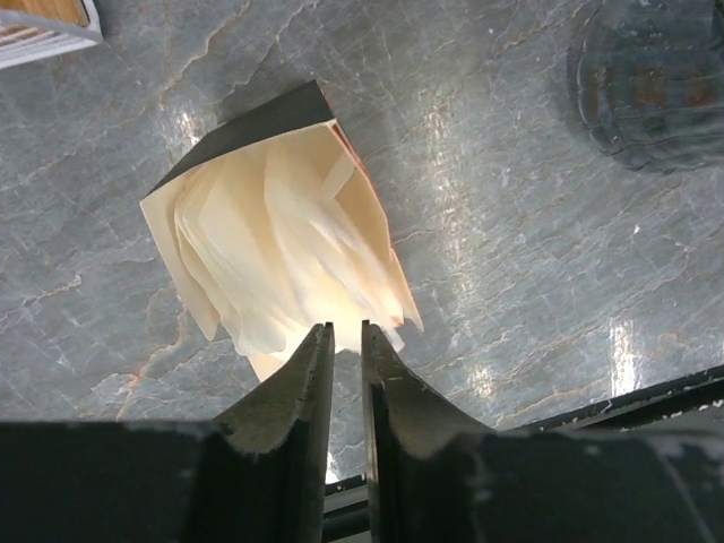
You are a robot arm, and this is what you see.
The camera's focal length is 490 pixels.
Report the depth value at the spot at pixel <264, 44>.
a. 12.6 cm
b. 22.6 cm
b
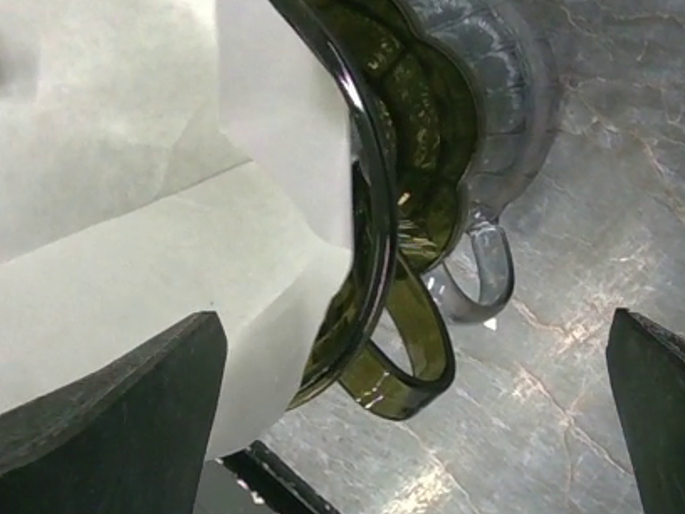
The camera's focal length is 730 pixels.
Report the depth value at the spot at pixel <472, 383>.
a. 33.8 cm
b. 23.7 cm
a
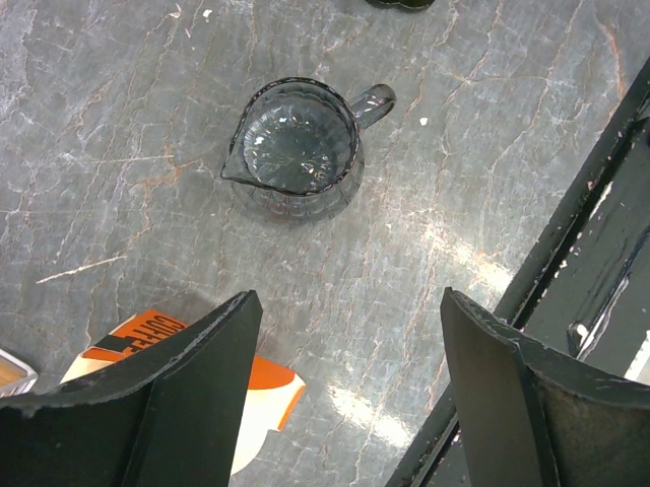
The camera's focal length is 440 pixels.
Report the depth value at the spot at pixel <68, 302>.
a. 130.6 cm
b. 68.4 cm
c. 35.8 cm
c
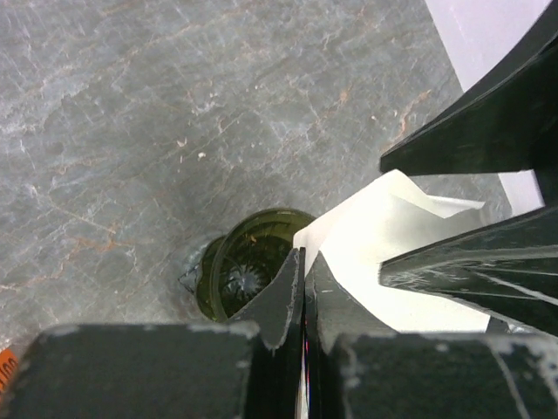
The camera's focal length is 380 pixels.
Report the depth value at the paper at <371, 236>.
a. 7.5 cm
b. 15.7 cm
b
